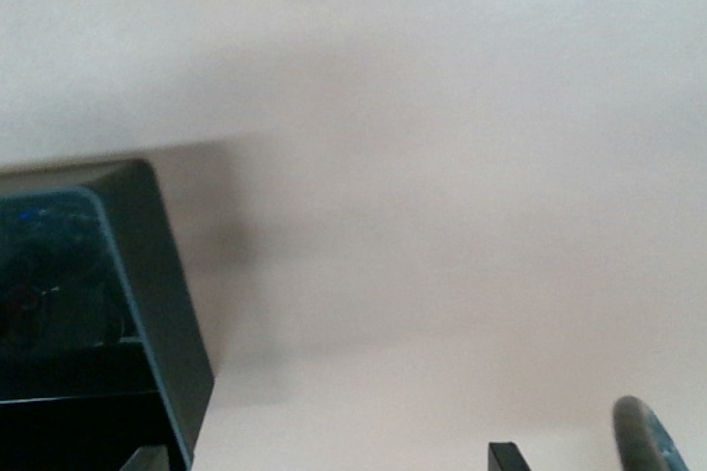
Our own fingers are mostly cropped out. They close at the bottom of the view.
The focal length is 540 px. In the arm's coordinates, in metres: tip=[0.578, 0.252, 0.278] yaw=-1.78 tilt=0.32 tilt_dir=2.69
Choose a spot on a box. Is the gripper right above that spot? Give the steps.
Box: pixel (51, 295)
Spot straight below the gripper: (375, 182)
Offset right in the image ≈ -0.264 m
Offset up in the image ≈ -0.090 m
Image right, in the arm's axes = (cos(yaw), sin(yaw)) = (cos(-1.78), sin(-1.78)) = (-0.208, -0.978)
Image up, in the arm's axes = (-sin(yaw), cos(yaw)) = (0.978, -0.208)
Move = offset right × image right + offset up × image up = -0.264 × (-0.208, -0.978) + (-0.090) × (0.978, -0.208) = (-0.033, 0.277) m
New position = tip + move = (0.578, 0.252) + (-0.033, 0.277) = (0.545, 0.529) m
Length of the move = √((-0.033)² + 0.277²) = 0.279 m
Lined up (within 0.02 m)? 0.279 ≥ 0.02, so no
